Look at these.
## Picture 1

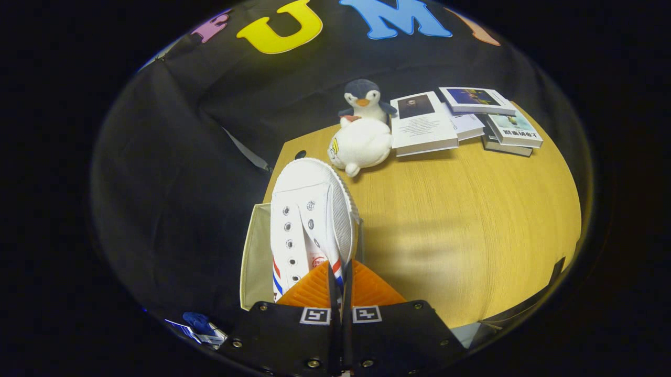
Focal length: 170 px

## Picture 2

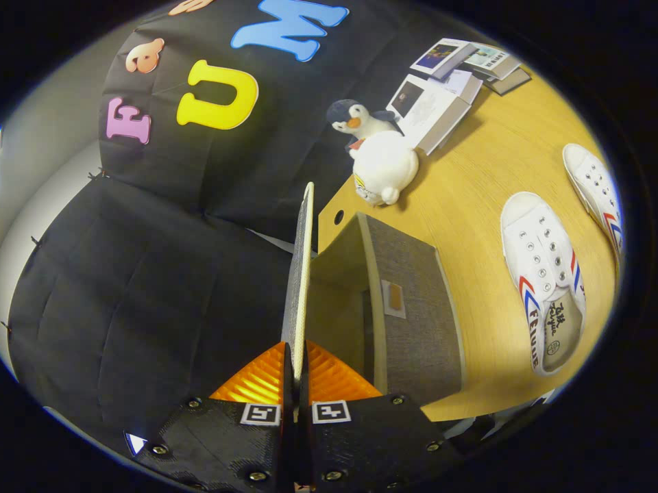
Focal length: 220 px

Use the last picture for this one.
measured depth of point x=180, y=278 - 73.9 centimetres
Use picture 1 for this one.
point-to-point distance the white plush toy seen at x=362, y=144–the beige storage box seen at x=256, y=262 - 39.7 centimetres
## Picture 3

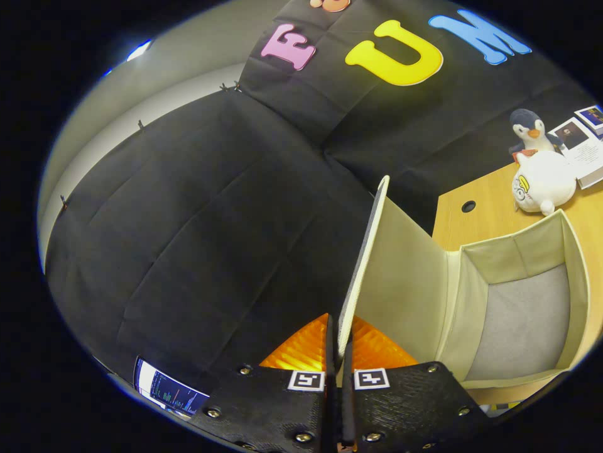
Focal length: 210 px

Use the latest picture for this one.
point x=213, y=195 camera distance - 64.5 centimetres
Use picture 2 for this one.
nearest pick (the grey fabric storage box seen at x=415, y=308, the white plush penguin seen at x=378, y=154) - the grey fabric storage box
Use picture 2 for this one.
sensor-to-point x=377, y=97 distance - 58.0 centimetres
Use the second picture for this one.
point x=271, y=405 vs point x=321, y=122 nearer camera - point x=271, y=405
